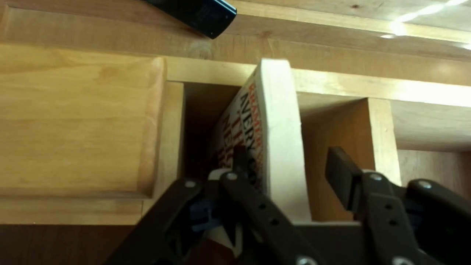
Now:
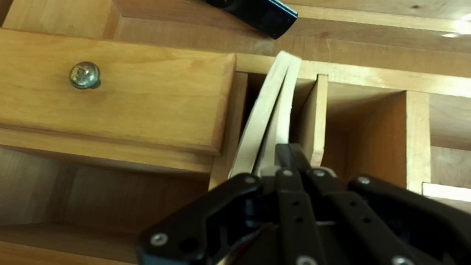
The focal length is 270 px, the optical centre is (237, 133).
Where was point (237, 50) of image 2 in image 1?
[168, 52]
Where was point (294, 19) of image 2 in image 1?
[233, 16]
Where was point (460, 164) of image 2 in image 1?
[404, 164]
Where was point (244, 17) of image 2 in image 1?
[174, 12]
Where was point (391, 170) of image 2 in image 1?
hidden
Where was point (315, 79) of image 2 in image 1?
hidden
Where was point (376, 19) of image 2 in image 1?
[318, 18]
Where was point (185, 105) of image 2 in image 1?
[92, 133]
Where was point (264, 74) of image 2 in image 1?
[204, 83]
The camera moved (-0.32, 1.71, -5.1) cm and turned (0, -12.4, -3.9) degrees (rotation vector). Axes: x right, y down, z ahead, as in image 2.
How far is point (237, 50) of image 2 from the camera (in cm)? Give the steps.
Same point in image 1: (168, 52)
Lens distortion: small
With the camera's turn undone = (168, 52) rotated by (0, 12.4, 3.9) degrees = (233, 52)
Parallax in x = 233 - 237 = -4 px, too small to triangulate
Depth by eye ≈ 39.2 cm
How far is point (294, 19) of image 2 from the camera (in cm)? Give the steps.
Same point in image 1: (233, 16)
Lens distortion: small
With the camera's turn undone = (233, 16) rotated by (0, 12.4, 3.9) degrees = (300, 15)
Parallax in x = 300 - 294 = 6 px, too small to triangulate
Depth by eye ≈ 34.4 cm
